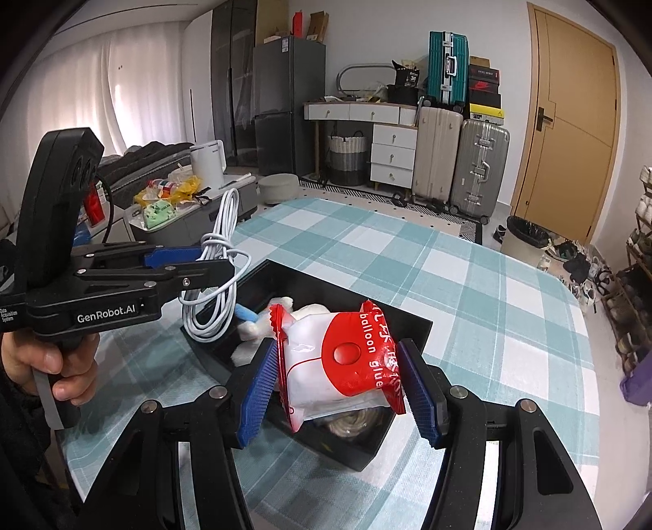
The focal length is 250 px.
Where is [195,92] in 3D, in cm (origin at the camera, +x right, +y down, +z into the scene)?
(-181.4, -241.1, 209.2)

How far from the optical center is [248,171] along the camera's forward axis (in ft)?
7.730

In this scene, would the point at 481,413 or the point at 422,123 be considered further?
the point at 422,123

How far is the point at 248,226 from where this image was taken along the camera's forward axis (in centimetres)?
47.7

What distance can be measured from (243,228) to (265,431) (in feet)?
1.298

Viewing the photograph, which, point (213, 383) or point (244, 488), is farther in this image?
point (213, 383)

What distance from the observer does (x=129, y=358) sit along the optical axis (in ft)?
0.723

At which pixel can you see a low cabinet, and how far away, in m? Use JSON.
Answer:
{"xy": [191, 215], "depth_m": 0.815}

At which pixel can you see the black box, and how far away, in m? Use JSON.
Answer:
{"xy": [411, 330], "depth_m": 0.205}

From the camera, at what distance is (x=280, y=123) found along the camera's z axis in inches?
74.67

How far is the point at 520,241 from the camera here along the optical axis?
87.9 centimetres

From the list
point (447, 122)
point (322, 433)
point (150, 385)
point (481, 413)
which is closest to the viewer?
point (481, 413)

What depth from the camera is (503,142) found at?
3.859ft

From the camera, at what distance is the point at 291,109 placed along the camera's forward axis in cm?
177.1

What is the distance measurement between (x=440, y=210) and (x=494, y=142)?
0.664m

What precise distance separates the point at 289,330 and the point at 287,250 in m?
0.306

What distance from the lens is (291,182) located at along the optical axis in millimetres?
1581

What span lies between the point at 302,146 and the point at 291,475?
236.2cm

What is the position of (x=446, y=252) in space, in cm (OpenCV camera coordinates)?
(19.7, -5.4, 42.3)
